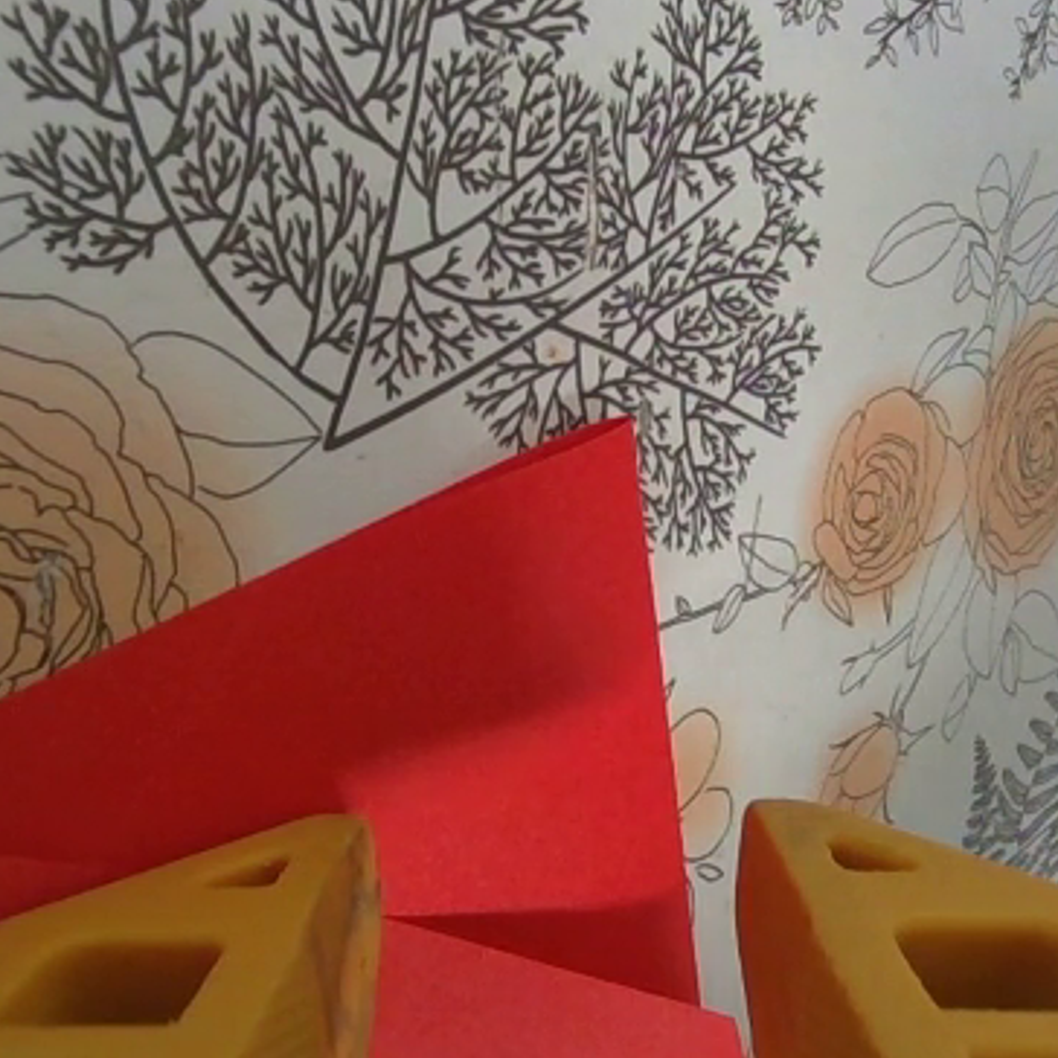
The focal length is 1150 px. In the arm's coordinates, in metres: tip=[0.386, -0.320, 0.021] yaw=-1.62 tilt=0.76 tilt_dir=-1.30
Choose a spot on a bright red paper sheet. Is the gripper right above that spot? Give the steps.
Bright red paper sheet: pixel (443, 675)
Where the gripper would land: (479, 815)
Error right in the picture ≈ -0.004 m
Error up in the picture ≈ 0.015 m
Picture right, in the arm's axes = (cos(yaw), sin(yaw)) = (cos(-1.62), sin(-1.62)) = (-0.049, -0.999)
Picture up, in the arm's axes = (-sin(yaw), cos(yaw)) = (0.999, -0.049)
Move = error right · picture right + error up · picture up = -0.004 · (-0.049, -0.999) + 0.015 · (0.999, -0.049) = (0.015, 0.003) m
Goal = tip + move = (0.386, -0.320) + (0.015, 0.003) = (0.401, -0.317) m
Length of the move = √(0.015² + 0.003²) = 0.015 m
Lined up (within 0.02 m)? 0.015 < 0.02, so yes
